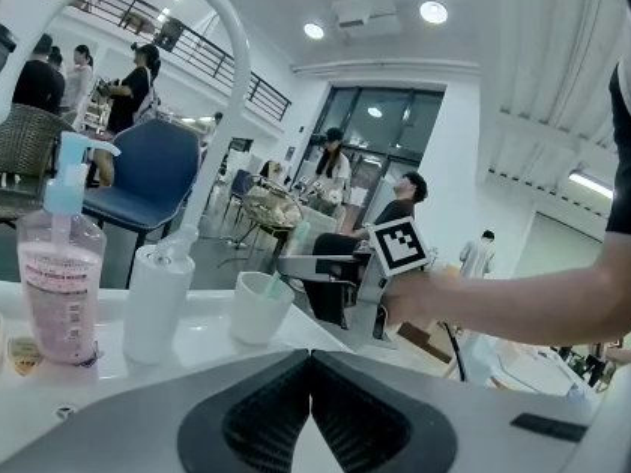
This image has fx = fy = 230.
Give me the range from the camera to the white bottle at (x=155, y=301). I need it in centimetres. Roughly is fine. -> The distance from the camera to the white bottle at (x=155, y=301) is 17 cm.
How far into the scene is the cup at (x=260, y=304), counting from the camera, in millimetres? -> The z-distance from the camera to the cup at (x=260, y=304) is 274 mm.
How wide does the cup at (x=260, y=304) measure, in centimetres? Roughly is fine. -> The width across the cup at (x=260, y=304) works out to 7 cm.
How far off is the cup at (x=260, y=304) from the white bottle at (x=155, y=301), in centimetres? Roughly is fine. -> A string stretched from the white bottle at (x=155, y=301) to the cup at (x=260, y=304) would measure 13 cm.
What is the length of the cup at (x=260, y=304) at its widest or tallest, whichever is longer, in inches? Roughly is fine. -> The longest side of the cup at (x=260, y=304) is approximately 4 in.
